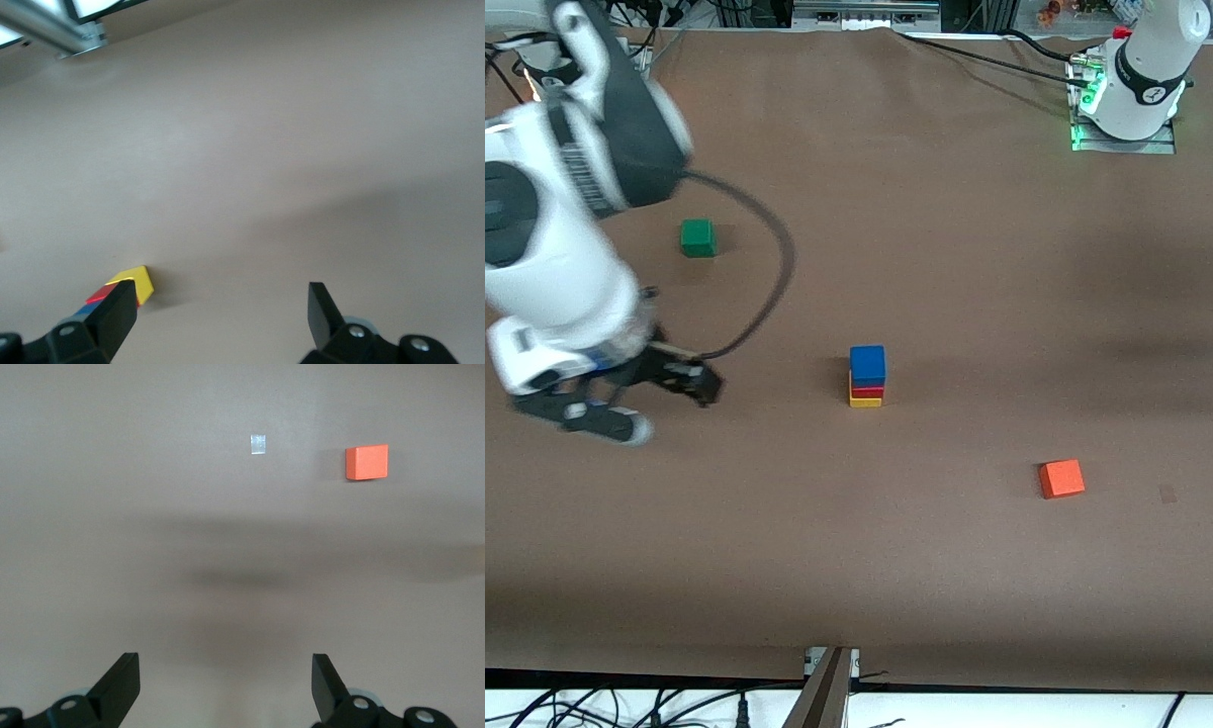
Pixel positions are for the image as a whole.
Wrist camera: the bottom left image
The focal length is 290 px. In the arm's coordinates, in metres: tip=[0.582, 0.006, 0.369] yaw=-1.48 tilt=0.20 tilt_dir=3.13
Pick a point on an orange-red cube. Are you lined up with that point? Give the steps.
Orange-red cube: pixel (368, 463)
Where the gripper would land: (242, 523)
Error right in the image: about 0.197 m
Error up in the image: about 0.101 m
Image right, in the arm's axes = (cos(yaw), sin(yaw)) = (cos(-1.48), sin(-1.48)) = (0.091, -0.996)
Image up, in the arm's axes = (-sin(yaw), cos(yaw)) = (0.996, 0.091)
Move = error right * image right + error up * image up = 0.197 * (0.091, -0.996) + 0.101 * (0.996, 0.091) = (0.119, -0.187) m
Target = tip + move = (0.582, 0.006) + (0.119, -0.187) = (0.701, -0.181) m
Length of the move = sqrt(0.119^2 + (-0.187)^2) = 0.222 m
Lined up (within 0.02 m)? 0.222 >= 0.02, so no
